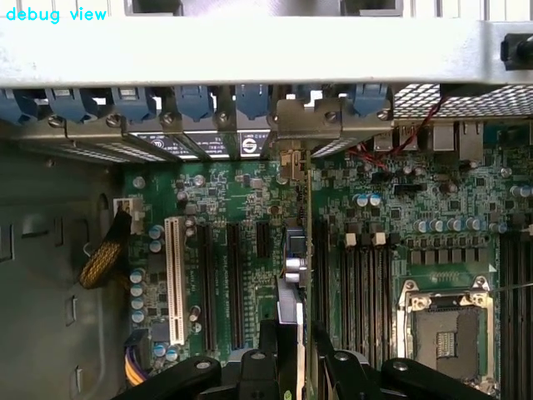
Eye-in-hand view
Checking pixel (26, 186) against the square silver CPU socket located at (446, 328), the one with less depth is pixel (26, 186).
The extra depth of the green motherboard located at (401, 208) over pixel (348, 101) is 12 cm.
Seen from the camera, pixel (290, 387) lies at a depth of 12 cm.
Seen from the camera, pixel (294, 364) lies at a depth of 12 cm.
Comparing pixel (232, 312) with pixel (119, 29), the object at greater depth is pixel (232, 312).
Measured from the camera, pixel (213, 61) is 8 cm away.
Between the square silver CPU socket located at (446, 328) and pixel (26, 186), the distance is 28 cm.
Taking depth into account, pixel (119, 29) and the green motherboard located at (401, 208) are 22 cm apart.
